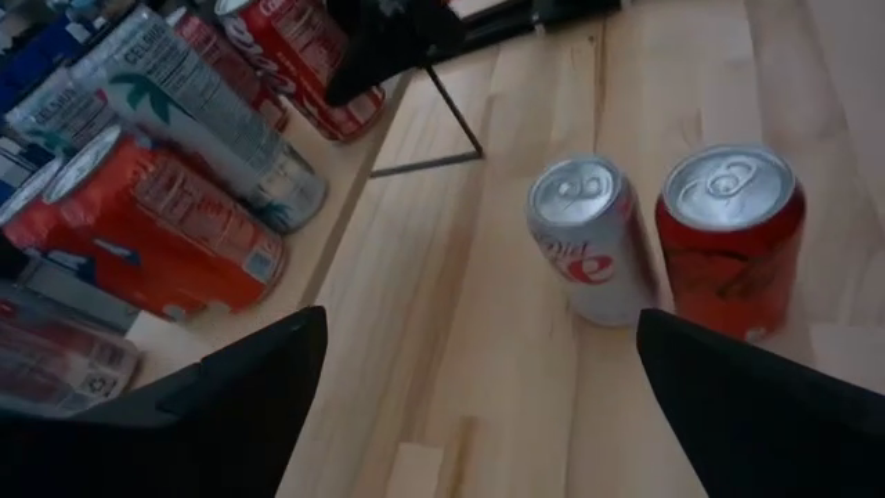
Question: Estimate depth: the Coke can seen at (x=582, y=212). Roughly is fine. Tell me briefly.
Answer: Roughly 25 centimeters.

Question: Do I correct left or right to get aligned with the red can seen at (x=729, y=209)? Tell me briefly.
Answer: Right!

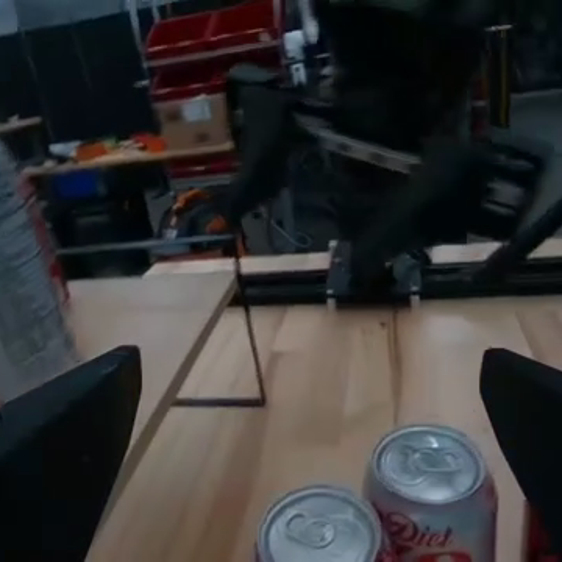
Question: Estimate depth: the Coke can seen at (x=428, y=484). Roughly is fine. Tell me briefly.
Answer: Roughly 24 centimeters.

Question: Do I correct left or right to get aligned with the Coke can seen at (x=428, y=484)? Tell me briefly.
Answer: Right!

